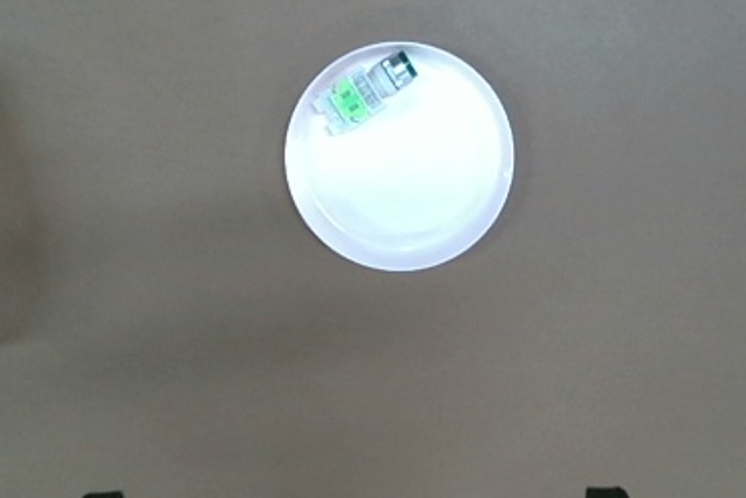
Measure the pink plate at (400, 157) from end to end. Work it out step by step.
Actual span ≈ 18.5 cm
Edges: (400, 43), (400, 272)
Span in pixels = 272 - 43 = 229 px
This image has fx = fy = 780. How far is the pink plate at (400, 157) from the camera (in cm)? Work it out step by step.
Distance from the camera = focal length × actual span / span in pixels = 780 × 18.5 / 229 = 63.0 cm
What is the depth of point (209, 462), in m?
0.694
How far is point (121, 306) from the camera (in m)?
0.672
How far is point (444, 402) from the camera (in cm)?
67.9
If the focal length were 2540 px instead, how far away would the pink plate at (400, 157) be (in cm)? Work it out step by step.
Distance from the camera = focal length × actual span / span in pixels = 2540 × 18.5 / 229 = 205.2 cm
